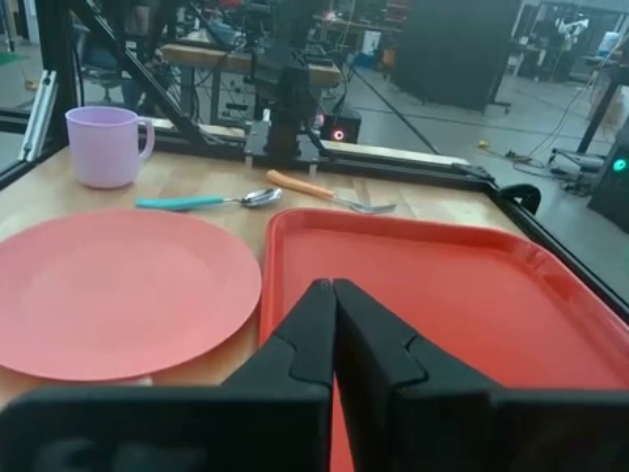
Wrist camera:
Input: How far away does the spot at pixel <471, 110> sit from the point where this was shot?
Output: 522.9 centimeters.
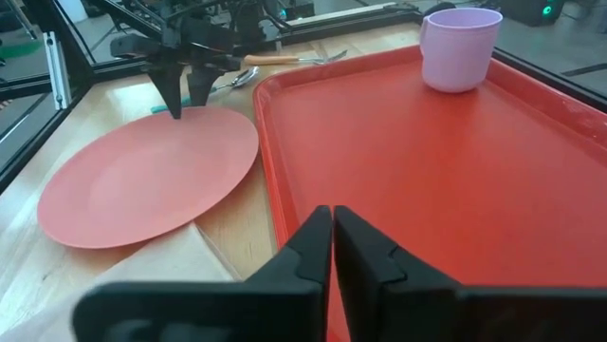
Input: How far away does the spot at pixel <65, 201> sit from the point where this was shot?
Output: 32.4 centimeters.
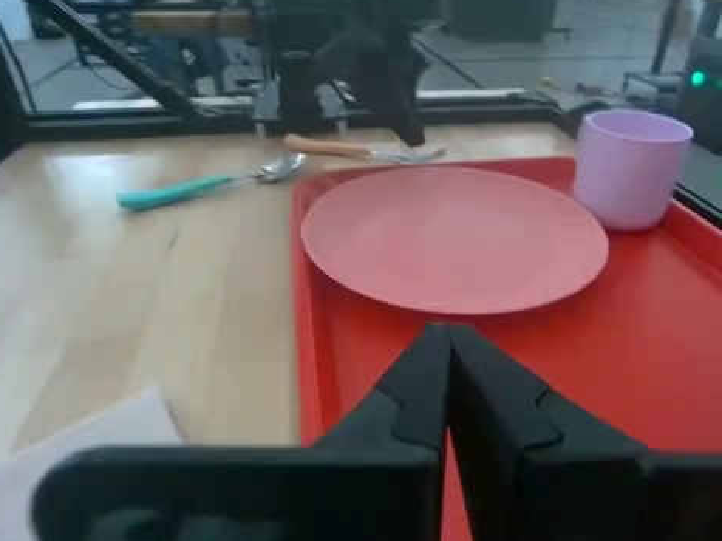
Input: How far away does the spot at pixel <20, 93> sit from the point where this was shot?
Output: 65.4 centimeters.
